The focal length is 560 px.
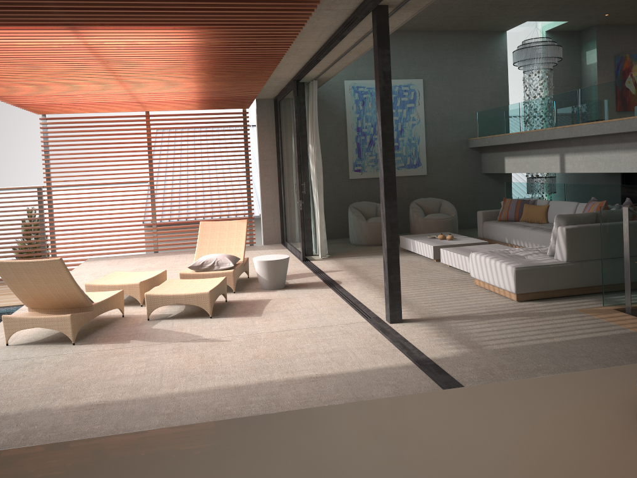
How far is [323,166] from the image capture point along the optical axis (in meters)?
11.5

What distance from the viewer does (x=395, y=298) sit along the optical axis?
17.4 ft

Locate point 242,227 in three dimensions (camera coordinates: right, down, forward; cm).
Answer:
(-108, -16, 796)

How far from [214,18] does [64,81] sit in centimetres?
353

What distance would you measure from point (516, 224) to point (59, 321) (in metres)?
7.09

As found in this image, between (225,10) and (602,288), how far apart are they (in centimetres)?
437

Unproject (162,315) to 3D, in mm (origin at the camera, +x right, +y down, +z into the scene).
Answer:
(-1700, 822, 6158)

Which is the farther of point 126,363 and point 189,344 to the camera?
point 189,344

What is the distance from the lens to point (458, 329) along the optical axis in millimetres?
5047

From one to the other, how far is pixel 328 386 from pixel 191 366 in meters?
1.19

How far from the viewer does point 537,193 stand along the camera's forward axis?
36.6 ft

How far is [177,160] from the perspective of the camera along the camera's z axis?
16.9m

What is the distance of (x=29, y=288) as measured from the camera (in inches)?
208

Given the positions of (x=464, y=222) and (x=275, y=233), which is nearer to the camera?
(x=275, y=233)

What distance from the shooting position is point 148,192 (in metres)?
15.0

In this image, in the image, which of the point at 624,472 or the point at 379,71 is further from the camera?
the point at 379,71

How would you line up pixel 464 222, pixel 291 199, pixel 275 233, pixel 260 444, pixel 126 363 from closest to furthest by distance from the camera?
pixel 260 444, pixel 126 363, pixel 291 199, pixel 275 233, pixel 464 222

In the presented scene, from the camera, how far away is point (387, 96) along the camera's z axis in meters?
5.06

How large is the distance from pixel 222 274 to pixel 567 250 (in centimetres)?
397

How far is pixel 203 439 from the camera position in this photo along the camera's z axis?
4.18 ft

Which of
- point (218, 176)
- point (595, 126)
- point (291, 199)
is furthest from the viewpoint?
point (218, 176)

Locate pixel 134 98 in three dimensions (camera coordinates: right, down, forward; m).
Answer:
(-2.96, -2.25, 8.79)

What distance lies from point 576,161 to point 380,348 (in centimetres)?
619
